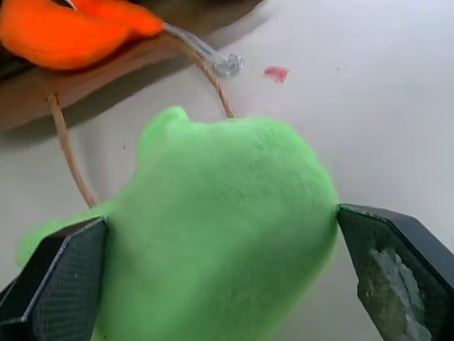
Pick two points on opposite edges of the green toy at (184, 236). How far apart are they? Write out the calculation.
Real span ~ 5.9 cm
Edge pixels: (132, 179), (273, 334)
Span in the image = sqrt((273 - 132)**2 + (334 - 179)**2) = 210 px
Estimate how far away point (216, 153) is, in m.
0.095
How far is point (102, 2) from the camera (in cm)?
19.6
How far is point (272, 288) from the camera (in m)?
0.088
